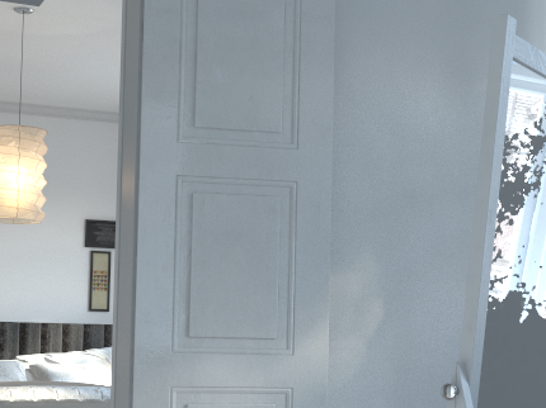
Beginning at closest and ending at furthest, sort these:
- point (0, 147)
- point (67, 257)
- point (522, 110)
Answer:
point (522, 110), point (0, 147), point (67, 257)

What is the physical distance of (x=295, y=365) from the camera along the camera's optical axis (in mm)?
3861

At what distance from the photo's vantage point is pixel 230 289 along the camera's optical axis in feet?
12.6

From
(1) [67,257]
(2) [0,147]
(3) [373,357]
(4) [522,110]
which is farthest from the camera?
(1) [67,257]

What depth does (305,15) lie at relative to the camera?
13.2 ft

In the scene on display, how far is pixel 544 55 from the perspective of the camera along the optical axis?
2069 mm

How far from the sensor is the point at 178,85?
3.90 meters

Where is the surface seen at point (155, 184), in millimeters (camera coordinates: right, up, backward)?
(-395, 64, -3846)

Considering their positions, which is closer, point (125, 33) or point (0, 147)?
point (125, 33)

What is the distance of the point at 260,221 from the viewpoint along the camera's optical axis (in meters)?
3.90

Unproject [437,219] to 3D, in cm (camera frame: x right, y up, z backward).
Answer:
(63, -6, -428)

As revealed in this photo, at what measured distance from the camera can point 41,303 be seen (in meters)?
9.27

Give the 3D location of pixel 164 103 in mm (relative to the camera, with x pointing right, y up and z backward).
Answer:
(-366, 339, -3884)

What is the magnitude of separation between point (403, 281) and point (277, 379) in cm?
67

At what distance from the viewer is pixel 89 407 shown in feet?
23.4

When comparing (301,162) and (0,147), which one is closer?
(301,162)

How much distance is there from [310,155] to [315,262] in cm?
38

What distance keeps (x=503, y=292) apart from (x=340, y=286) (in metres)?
2.14

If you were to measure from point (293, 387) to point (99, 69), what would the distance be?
15.4 ft

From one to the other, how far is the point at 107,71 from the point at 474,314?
652 cm

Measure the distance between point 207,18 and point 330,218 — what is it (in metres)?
0.81

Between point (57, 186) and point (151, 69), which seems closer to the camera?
point (151, 69)

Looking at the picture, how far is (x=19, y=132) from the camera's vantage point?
6456 millimetres
